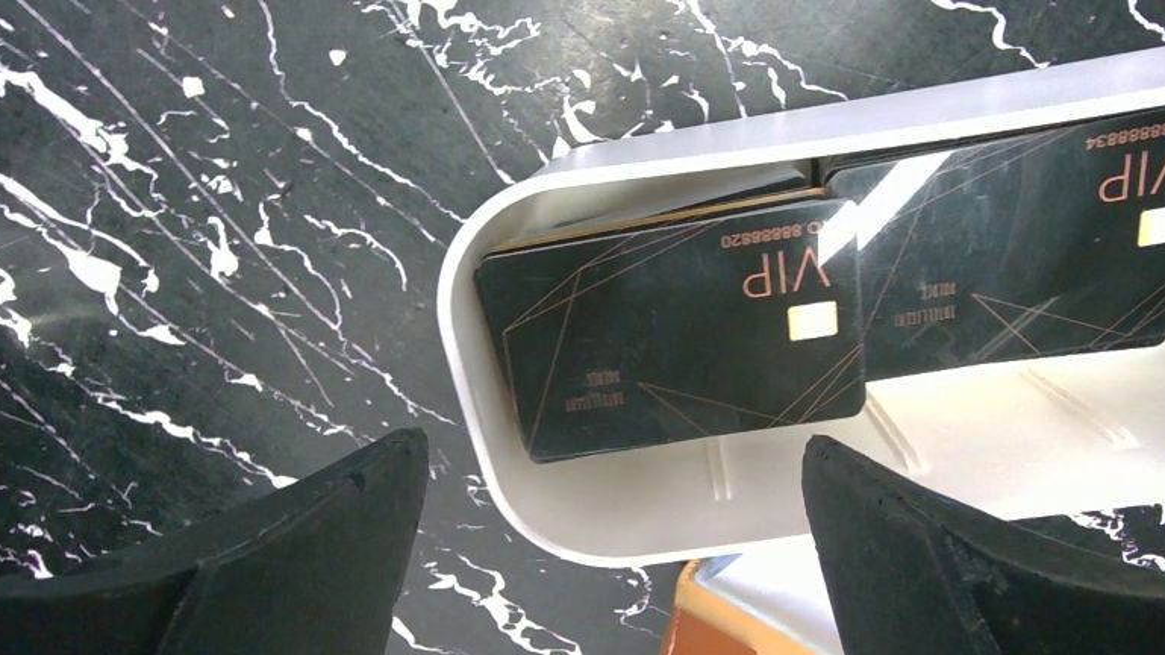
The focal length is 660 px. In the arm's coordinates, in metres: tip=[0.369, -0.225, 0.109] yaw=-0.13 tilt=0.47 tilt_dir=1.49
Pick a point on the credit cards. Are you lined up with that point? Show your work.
Credit cards: pixel (673, 334)
Spot straight below the gripper: (613, 414)
Offset right in the picture ≈ 0.014 m
Offset up in the picture ≈ 0.022 m
Picture right, in the arm's axes = (cos(yaw), sin(yaw)) = (cos(-0.13), sin(-0.13)) = (0.992, -0.130)
Picture up, in the arm's axes = (-sin(yaw), cos(yaw)) = (0.130, 0.992)
Move = offset right × picture right + offset up × picture up = 0.014 × (0.992, -0.130) + 0.022 × (0.130, 0.992) = (0.017, 0.020) m
Target = tip + move = (0.369, -0.225) + (0.017, 0.020) = (0.386, -0.205) m
Distance to move = √(0.017² + 0.020²) = 0.026 m
Lined up (within 0.02 m)? 0.026 ≥ 0.02, so no
